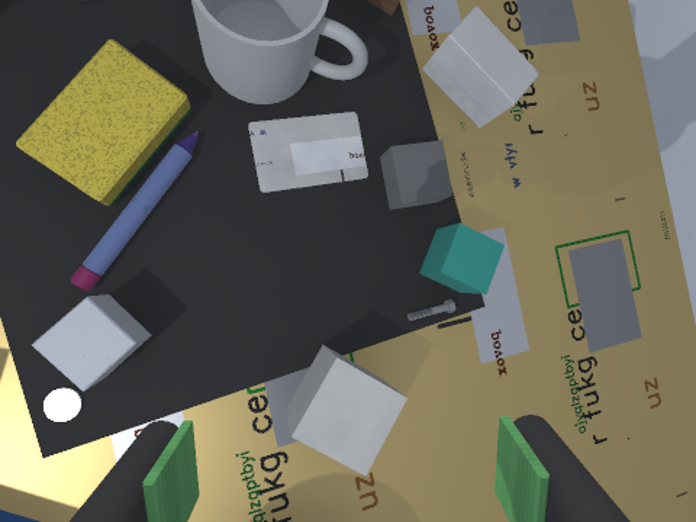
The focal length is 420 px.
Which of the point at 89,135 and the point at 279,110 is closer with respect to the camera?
the point at 89,135

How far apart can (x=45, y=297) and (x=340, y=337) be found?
20.4 centimetres

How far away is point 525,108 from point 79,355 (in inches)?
15.46

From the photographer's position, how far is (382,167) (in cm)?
33.7

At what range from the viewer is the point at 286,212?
31.9 cm

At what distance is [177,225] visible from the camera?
30.2 centimetres

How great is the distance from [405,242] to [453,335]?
0.09 metres

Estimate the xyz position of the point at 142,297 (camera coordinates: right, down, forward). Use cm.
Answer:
(-14.4, 2.6, 29.4)

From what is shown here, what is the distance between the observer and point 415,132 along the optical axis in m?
0.35

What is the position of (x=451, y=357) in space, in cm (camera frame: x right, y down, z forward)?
(8.6, 8.0, 34.6)

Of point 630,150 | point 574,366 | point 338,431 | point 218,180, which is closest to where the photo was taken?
point 338,431

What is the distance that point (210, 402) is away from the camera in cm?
30.4

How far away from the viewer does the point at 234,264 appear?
309 mm

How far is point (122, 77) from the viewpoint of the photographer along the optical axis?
0.900 ft

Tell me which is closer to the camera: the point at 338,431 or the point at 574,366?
the point at 338,431

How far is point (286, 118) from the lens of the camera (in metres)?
0.32

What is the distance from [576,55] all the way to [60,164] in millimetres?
433

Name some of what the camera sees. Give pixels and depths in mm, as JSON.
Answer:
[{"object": "bolt", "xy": [434, 311], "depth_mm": 334}, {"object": "coin", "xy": [63, 405], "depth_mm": 279}, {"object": "marker", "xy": [134, 215], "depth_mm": 283}, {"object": "cube", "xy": [344, 411], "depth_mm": 266}, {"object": "card", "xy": [308, 151], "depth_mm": 324}, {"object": "block", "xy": [92, 340], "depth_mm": 250}]
